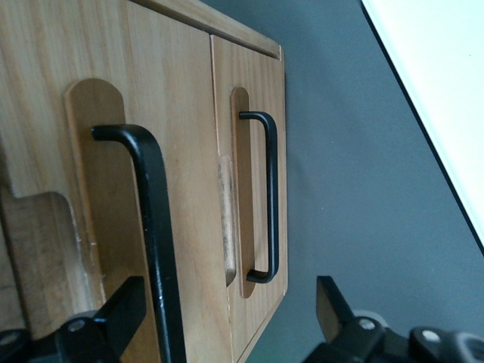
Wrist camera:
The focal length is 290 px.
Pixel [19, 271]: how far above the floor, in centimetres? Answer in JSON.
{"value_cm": 32.2}

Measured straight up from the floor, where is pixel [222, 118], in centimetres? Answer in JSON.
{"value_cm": 16.1}

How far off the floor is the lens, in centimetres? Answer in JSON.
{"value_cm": 37.0}

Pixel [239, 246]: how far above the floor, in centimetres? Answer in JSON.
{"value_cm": 14.6}

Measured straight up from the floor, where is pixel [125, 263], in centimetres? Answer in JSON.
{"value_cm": 27.7}

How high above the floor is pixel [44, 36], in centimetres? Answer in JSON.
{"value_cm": 29.5}

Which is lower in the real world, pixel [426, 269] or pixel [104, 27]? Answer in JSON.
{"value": "pixel [426, 269]"}

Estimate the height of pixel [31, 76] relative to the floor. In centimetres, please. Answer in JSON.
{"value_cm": 30.3}

